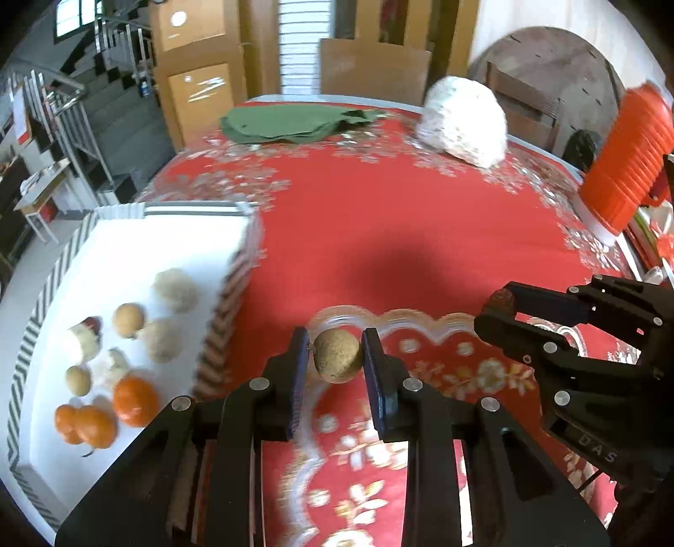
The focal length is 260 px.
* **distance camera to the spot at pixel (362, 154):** 0.317 m
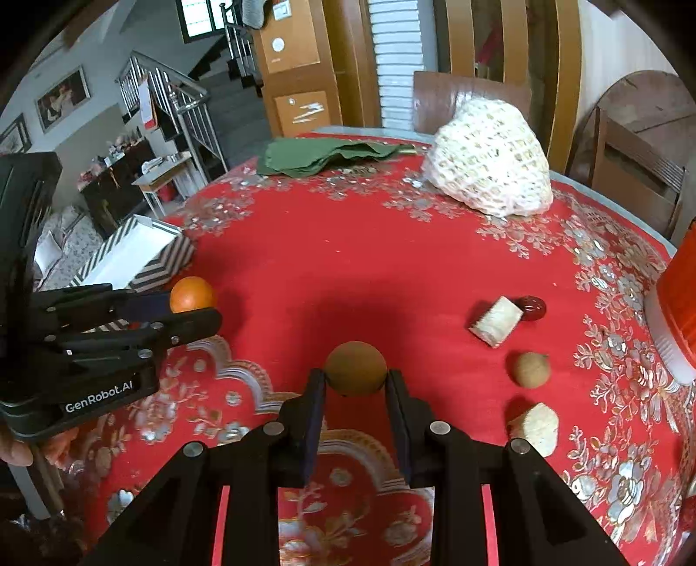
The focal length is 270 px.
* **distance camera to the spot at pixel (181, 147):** 1.770 m
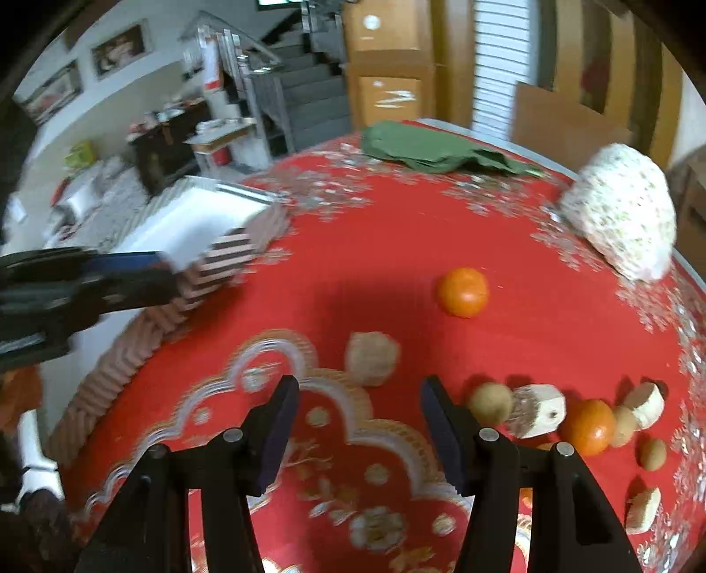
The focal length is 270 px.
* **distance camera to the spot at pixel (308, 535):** 0.102 m
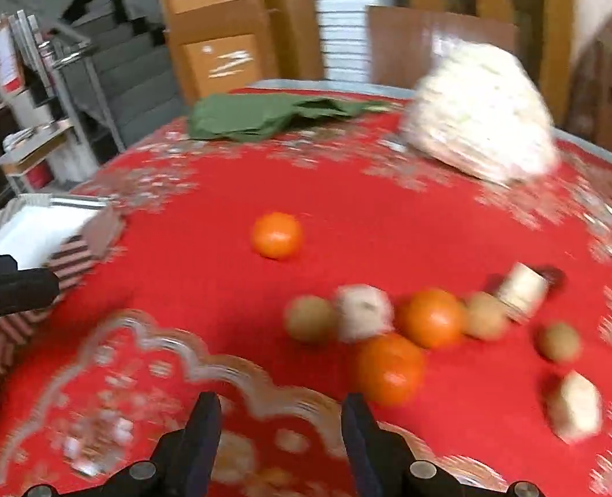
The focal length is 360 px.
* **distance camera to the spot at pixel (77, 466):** 0.141 m
